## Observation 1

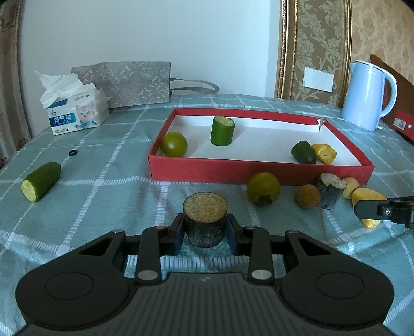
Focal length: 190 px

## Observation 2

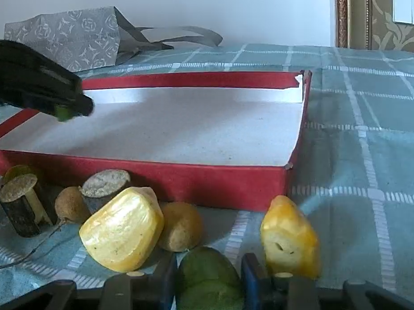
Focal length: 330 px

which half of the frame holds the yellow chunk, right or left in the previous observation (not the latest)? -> right
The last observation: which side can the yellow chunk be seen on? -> left
